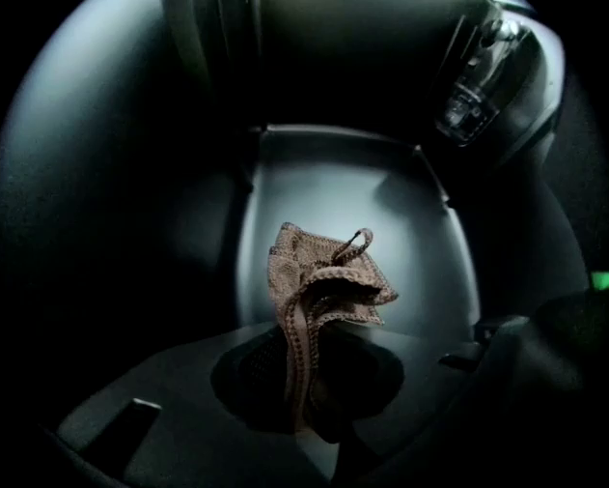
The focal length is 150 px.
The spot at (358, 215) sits 6.1 inches from the camera.
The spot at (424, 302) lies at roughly 5.0 inches from the camera.
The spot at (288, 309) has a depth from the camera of 3.4 inches.
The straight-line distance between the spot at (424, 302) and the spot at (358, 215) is 4.9 inches.
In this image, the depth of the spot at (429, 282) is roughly 5.2 inches.
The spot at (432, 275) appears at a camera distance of 5.3 inches.
